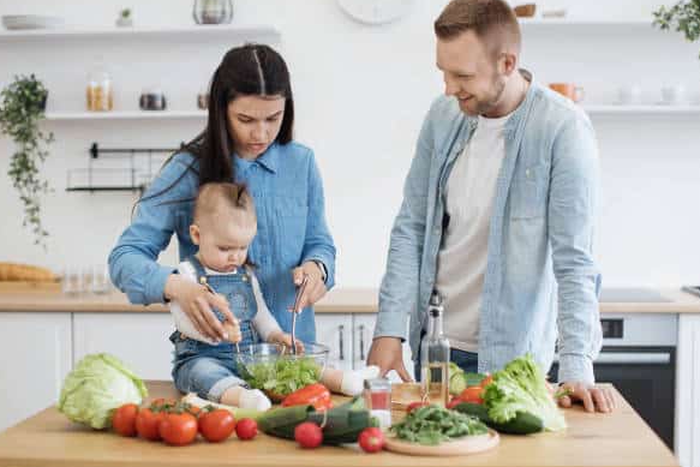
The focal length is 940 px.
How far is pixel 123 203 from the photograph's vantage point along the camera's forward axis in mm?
4314

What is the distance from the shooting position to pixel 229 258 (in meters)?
2.12

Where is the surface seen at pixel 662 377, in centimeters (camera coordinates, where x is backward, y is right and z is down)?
(-362, 120, 55)

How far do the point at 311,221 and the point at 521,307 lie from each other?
0.56m

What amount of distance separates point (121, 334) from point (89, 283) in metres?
0.32

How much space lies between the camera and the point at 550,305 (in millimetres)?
2275

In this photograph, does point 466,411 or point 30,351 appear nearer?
point 466,411

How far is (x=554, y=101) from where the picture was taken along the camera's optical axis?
2.19 metres

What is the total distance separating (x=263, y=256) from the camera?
226cm

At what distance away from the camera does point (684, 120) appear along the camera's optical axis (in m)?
4.12

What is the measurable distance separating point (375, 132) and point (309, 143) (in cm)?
30

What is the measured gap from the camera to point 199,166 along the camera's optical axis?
7.17 ft

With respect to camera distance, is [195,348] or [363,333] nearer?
[195,348]

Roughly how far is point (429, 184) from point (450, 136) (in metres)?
0.13

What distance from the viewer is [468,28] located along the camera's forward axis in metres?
2.06

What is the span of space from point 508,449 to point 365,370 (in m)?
0.48

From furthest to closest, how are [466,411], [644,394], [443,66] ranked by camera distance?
[644,394] → [443,66] → [466,411]

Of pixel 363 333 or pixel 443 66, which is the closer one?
pixel 443 66

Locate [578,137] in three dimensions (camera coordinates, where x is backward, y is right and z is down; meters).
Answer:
(-2.12, 0.51, -0.22)

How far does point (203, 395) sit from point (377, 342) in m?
0.49

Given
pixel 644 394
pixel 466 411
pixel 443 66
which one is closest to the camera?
pixel 466 411

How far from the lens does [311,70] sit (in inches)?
165

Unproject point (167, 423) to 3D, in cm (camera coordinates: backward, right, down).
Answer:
(-168, -32, 34)
